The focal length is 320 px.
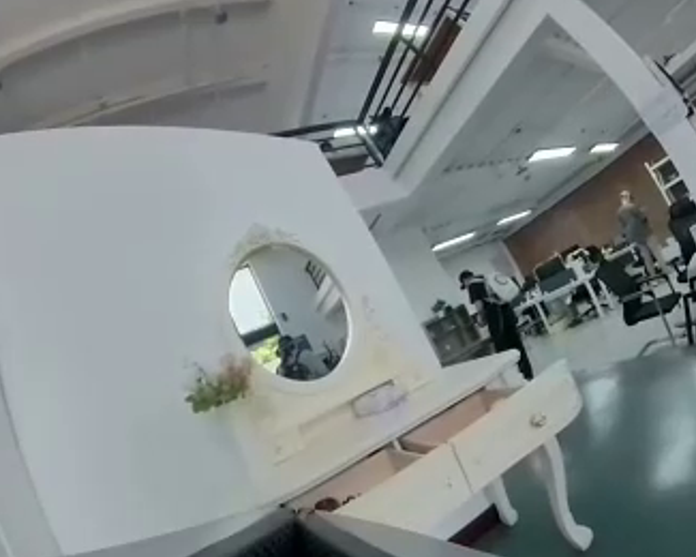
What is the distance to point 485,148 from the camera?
393.0 centimetres

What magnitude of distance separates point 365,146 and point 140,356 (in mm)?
3805

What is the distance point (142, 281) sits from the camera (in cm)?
106.2

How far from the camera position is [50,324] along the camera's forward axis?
896 mm

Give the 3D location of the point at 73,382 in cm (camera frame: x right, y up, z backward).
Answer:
(-96.1, -32.9, -85.1)

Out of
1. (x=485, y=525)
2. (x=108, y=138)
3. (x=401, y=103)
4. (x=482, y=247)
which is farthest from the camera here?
(x=482, y=247)

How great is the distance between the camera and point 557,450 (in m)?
0.853

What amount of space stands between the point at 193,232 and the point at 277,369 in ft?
2.080

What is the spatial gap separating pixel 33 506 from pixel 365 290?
4.912ft

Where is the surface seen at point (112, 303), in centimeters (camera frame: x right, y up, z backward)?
(-85.7, -5.9, -99.8)

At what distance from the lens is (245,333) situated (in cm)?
112.2

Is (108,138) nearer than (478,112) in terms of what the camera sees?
Yes

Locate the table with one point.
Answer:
(405,408)

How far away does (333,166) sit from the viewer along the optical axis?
12.625 ft

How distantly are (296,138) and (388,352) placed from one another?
3.376m

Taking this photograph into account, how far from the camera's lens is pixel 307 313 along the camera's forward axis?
1.235 m

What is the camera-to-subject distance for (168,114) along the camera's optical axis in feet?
14.617

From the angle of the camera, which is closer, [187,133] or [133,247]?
[133,247]
